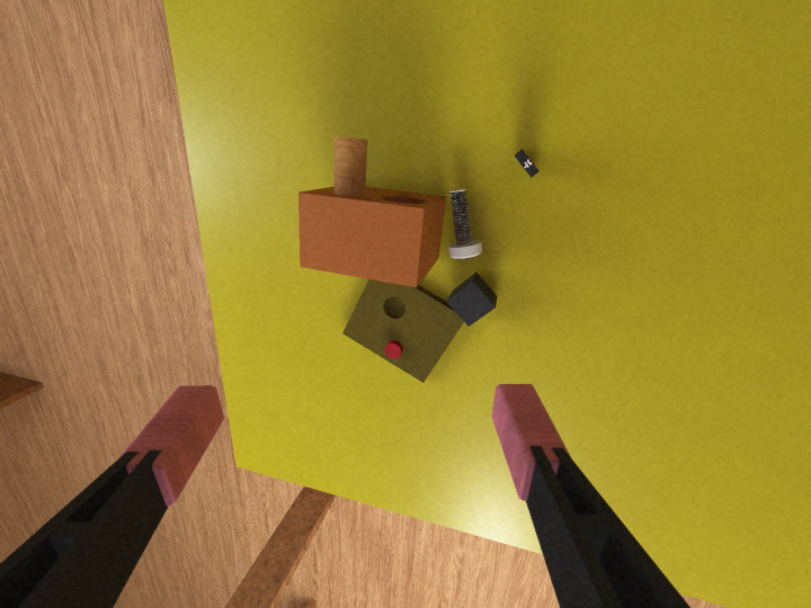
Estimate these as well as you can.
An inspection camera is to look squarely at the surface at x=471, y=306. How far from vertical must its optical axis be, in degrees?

0

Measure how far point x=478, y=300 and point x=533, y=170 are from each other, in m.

0.150

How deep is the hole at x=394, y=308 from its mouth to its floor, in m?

0.009

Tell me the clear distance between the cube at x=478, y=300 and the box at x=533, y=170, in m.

0.125

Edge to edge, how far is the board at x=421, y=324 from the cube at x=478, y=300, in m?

0.005

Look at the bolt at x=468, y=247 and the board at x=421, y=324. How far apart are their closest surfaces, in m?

0.062

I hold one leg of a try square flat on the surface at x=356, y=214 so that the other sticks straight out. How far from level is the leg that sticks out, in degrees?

90

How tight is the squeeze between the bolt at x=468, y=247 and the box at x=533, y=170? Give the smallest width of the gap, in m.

0.059

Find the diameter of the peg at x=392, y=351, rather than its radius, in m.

0.024

